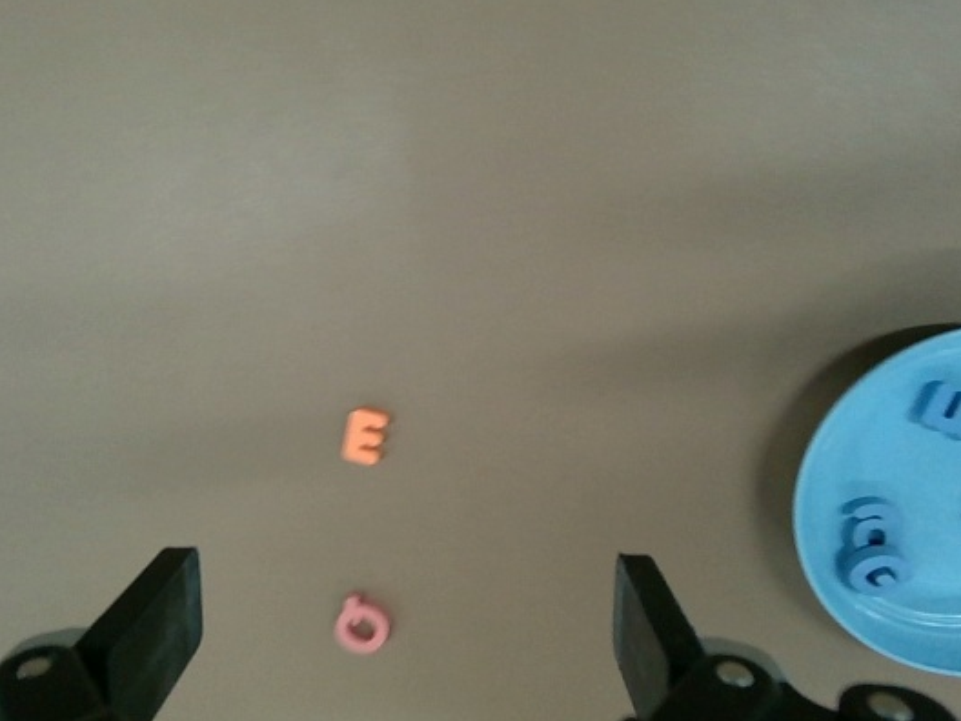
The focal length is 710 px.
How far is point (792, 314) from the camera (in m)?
0.382
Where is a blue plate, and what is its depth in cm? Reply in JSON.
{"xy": [932, 596], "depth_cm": 39.9}
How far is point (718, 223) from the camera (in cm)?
37.7
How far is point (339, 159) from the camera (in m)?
0.391
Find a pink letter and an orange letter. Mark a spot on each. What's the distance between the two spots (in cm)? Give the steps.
Pink letter: at (361, 625), depth ≈ 44.3 cm
Orange letter: at (364, 439), depth ≈ 41.3 cm
Offset in the image plane ≈ 12.2 cm
Depth offset = 44.3 − 41.3 = 3.0 cm
Distance = √(offset in the image plane² + depth offset²) = √(12.2² + 3.0²) = 12.6 cm
